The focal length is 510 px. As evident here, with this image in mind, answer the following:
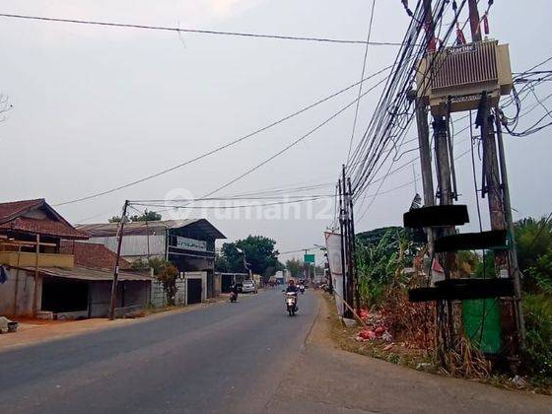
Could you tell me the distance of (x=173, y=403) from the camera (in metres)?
6.52

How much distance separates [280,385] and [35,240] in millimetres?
24565

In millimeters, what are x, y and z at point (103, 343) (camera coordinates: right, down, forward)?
(-4743, 3744, 13692)

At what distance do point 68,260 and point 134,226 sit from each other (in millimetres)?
18653

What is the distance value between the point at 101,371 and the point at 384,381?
496cm

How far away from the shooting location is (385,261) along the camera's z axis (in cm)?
2363

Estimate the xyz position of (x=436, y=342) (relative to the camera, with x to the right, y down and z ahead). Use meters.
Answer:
(2.86, 2.42, 9.13)

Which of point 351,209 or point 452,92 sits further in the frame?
point 351,209

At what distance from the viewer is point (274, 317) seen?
21901 millimetres

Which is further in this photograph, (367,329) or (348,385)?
(367,329)

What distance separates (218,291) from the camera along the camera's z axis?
56.9m

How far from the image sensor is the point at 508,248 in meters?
8.64

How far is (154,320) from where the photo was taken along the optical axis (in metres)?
22.8

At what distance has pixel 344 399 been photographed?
695cm

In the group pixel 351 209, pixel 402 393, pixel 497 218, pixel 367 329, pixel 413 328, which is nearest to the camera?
pixel 402 393

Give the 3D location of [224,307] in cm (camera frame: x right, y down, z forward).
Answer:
(-334, 645, 3243)

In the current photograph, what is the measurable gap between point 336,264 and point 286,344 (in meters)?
7.47

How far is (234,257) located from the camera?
77818 millimetres

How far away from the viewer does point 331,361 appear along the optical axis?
1020 centimetres

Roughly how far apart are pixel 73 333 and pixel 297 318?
9012 millimetres

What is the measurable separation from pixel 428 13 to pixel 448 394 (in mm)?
5727

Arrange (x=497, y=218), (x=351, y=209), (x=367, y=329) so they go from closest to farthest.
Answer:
(x=497, y=218) → (x=367, y=329) → (x=351, y=209)

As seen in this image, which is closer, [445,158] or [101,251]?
[445,158]
